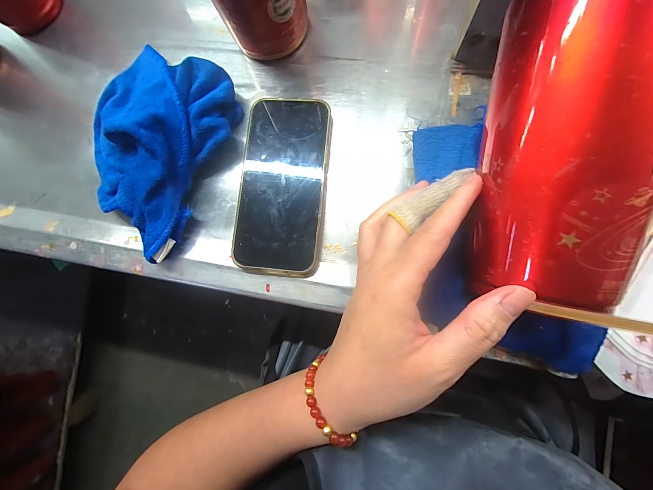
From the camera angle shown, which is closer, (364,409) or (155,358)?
(364,409)

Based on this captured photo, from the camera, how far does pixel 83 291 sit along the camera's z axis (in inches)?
34.77

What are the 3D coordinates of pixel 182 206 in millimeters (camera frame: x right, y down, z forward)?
(-133, -35, 255)

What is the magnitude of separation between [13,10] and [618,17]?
19.41 inches

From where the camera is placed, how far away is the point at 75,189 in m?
0.29

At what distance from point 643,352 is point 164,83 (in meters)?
0.42

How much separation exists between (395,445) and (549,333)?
0.13 m

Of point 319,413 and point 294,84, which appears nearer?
point 319,413

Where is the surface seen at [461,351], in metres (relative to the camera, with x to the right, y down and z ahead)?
(0.069, 0.054, 0.141)

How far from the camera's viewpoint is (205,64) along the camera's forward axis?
234 millimetres

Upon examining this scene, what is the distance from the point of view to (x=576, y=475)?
18.4cm

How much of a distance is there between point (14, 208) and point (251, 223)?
0.25 metres

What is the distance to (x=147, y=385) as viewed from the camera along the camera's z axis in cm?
93.4

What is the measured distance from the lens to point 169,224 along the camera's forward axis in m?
0.24

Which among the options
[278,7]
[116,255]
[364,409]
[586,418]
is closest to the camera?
[364,409]

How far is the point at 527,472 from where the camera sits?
18.6 centimetres

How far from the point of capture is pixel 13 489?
72.6cm

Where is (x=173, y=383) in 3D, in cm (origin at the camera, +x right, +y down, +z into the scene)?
(-52.9, 47.7, 95.0)

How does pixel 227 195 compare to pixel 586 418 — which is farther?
pixel 586 418

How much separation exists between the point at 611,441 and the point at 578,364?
2.057ft

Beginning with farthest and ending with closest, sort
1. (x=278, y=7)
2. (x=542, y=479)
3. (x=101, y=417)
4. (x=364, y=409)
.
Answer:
(x=101, y=417)
(x=278, y=7)
(x=542, y=479)
(x=364, y=409)

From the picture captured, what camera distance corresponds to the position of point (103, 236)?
273mm

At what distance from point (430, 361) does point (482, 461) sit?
0.10m
